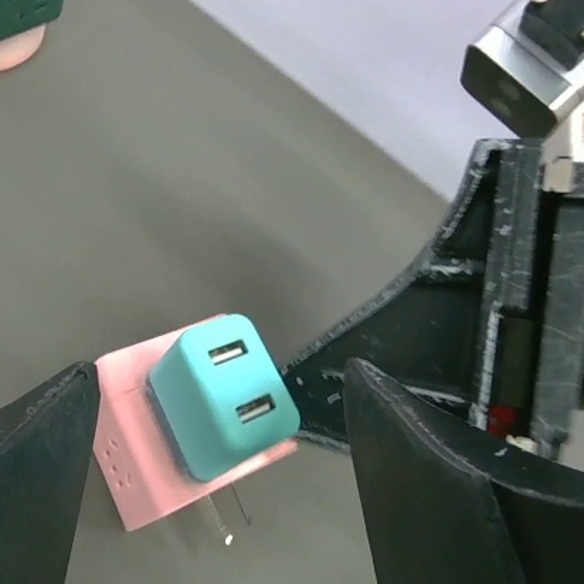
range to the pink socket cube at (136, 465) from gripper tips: 63 millimeters
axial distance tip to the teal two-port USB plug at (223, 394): 8 millimeters
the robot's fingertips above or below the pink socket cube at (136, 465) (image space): above
